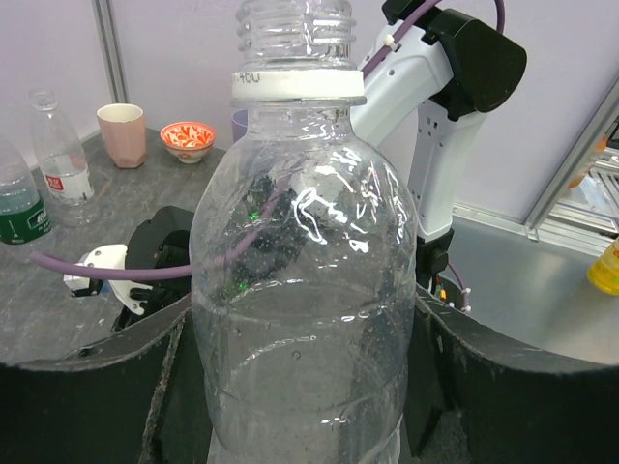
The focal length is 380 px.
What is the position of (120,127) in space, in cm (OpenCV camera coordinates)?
(-36.7, -20.0, 70.8)

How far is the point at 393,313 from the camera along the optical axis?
3.41 inches

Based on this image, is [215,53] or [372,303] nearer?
[372,303]

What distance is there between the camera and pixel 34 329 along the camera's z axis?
0.49 metres

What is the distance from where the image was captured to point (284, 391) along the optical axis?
0.270ft

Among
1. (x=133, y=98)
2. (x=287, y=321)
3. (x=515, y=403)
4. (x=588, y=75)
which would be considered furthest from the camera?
(x=133, y=98)

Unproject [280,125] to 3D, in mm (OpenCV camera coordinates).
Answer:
(-7, -23, 82)

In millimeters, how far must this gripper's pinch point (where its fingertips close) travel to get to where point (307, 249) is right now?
76

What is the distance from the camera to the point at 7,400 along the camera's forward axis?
4.4cm

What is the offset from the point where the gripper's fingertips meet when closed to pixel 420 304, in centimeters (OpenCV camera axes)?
(3.2, 0.2, -3.9)

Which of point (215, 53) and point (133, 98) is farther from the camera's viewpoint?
point (133, 98)

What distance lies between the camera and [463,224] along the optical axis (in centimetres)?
81.3

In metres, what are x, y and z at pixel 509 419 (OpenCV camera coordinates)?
(0.031, 0.030, 0.060)

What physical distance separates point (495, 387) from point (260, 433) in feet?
0.17

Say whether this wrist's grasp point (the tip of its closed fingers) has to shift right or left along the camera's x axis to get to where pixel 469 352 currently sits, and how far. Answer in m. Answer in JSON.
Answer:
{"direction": "right", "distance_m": 0.033}

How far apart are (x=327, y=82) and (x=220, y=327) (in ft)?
0.19

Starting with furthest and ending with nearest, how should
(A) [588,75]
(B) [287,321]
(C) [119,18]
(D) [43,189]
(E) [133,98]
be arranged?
(E) [133,98]
(C) [119,18]
(D) [43,189]
(A) [588,75]
(B) [287,321]

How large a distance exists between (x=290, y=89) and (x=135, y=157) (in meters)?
0.79

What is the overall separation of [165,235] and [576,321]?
679 millimetres

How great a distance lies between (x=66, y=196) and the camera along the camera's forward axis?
0.59 metres

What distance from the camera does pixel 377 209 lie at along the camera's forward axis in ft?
0.27

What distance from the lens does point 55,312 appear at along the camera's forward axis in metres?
0.52

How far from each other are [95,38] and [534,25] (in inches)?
34.64

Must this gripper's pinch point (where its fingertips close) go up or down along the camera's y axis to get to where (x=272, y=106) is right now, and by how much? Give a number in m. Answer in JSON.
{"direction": "up", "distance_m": 0.045}

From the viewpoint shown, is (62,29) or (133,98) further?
(133,98)

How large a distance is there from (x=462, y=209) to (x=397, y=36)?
0.59 m

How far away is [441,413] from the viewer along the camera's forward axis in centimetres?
9.0
